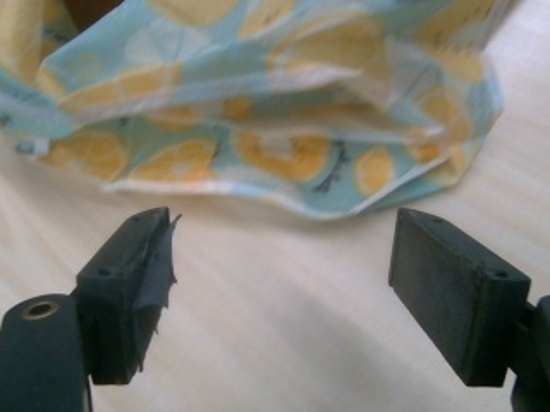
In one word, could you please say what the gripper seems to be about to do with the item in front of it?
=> Grasping
Pick the farther one: pixel (449, 275) or pixel (382, 136).
=> It's pixel (382, 136).
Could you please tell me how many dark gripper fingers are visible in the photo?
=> Two gripper fingers
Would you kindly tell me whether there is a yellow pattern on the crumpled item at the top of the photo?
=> Yes, there is.
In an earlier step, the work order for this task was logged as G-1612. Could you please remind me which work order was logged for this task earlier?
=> The work order logged earlier was G-1612.
